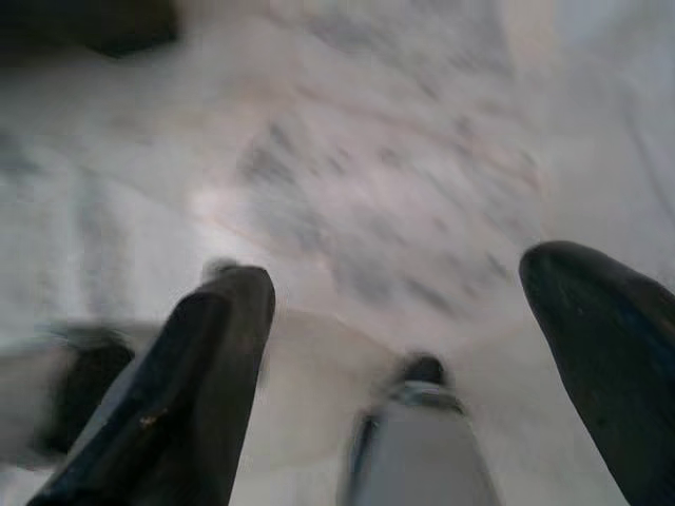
Operator: How far from the camera would you say the spot at <455, 217> is? Use inches.
Robot: 23.9 inches
Operator: Who's farther from the camera here, the spot at <569, 268> or the spot at <464, 313>?
Robot: the spot at <464, 313>
Operator: Out of the spot at <200, 296> and the spot at <16, 221>, which is closer in?
Robot: the spot at <200, 296>
Operator: Which of the spot at <552, 296> and the spot at <265, 65> is at the front, depth-wise?
Robot: the spot at <552, 296>
